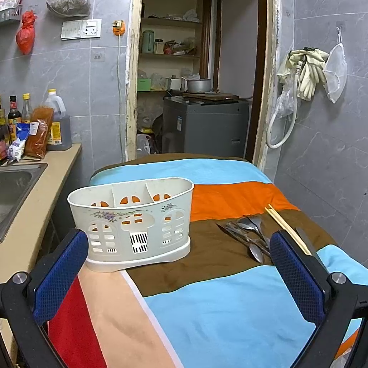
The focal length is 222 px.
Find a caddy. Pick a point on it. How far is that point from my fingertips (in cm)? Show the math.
Where the fingertips would meet: at (178, 226), depth ~ 13.1 cm
Caddy: at (133, 223), depth ~ 29.2 cm
Forward = object depth - fingertip depth = 29.2 - 13.1 = 16.1 cm
Right of the fingertips ~ -6.3 cm
Down from the fingertips ~ 4.1 cm
Straight-line distance = sqrt(forward**2 + right**2 + down**2) = sqrt(16.1**2 + (-6.3)**2 + 4.1**2) = 17.8 cm
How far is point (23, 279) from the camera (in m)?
0.06
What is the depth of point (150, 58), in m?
2.05
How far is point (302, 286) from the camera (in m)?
0.07
